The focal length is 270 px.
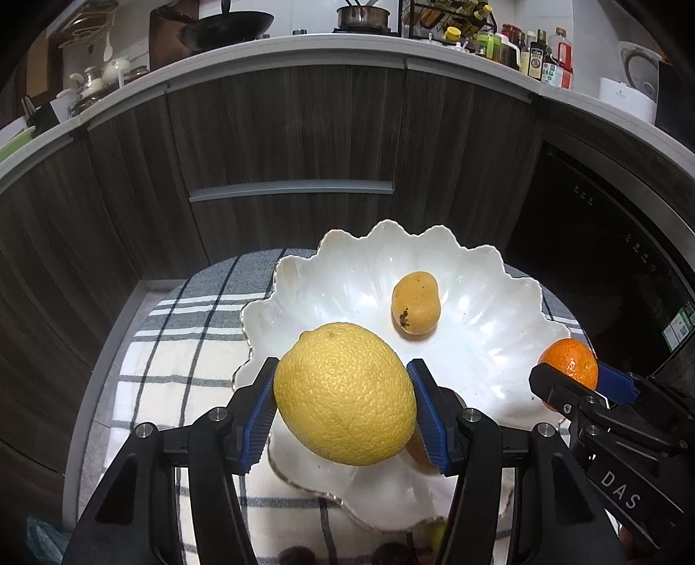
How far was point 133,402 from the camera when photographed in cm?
19.4

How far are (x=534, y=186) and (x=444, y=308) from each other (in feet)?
1.973

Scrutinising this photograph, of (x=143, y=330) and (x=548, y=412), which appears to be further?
(x=143, y=330)

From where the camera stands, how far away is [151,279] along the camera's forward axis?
87.6 cm

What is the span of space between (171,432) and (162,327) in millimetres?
253

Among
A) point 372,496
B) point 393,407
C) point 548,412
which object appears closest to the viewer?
point 393,407

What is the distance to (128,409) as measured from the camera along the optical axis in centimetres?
18.7

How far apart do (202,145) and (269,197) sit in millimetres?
244

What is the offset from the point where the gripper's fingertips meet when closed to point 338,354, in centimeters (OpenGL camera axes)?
(-0.2, 1.4, 3.9)

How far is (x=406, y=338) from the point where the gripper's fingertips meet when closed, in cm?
14.1

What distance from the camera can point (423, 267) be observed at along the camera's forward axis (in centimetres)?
29.0

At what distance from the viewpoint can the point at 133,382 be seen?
20.8 centimetres

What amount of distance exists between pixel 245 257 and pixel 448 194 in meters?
0.583

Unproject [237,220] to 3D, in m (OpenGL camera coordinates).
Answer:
(-0.314, 0.221, -0.719)

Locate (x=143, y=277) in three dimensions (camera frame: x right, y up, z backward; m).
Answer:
(-0.819, 0.075, -0.863)

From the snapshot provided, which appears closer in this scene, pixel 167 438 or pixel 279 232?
pixel 167 438

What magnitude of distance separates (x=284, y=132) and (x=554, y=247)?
73.4cm

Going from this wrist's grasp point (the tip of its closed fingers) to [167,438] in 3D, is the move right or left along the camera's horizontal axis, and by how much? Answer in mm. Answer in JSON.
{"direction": "left", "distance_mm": 56}

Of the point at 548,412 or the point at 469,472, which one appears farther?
the point at 548,412

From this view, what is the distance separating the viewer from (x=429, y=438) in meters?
0.078

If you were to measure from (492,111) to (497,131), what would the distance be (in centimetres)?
6.0

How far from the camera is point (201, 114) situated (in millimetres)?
480

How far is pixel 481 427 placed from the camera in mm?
66

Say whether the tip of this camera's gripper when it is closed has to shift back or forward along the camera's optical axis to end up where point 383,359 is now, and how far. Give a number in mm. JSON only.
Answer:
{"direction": "back", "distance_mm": 36}

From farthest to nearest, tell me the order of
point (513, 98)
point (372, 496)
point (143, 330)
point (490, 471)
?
point (513, 98) > point (143, 330) > point (372, 496) > point (490, 471)

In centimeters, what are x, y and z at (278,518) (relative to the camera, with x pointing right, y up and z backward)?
(-5.0, -16.8, -14.4)

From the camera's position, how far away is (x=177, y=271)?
85.3cm
